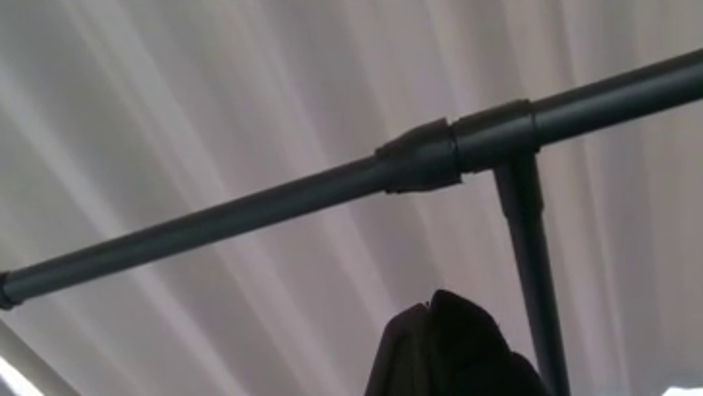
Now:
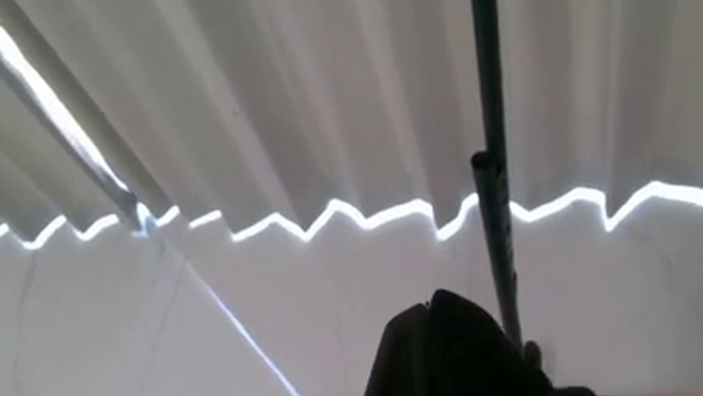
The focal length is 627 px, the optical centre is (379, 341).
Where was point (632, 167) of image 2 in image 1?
[648, 379]
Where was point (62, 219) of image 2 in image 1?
out of view
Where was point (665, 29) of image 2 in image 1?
[653, 262]
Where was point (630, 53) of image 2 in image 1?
[624, 286]
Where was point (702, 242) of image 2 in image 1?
out of view
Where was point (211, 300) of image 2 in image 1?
out of view
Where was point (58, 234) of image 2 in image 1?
out of view
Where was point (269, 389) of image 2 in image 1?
out of view
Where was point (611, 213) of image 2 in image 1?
out of view
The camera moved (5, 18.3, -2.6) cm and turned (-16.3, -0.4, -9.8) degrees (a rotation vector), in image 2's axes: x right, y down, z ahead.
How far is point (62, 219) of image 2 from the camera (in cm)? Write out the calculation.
In image 1: out of view, so can't triangulate
Estimated depth ≈ 178.7 cm
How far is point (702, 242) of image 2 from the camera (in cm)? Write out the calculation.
In image 1: out of view, so can't triangulate
Estimated depth ≈ 134.3 cm
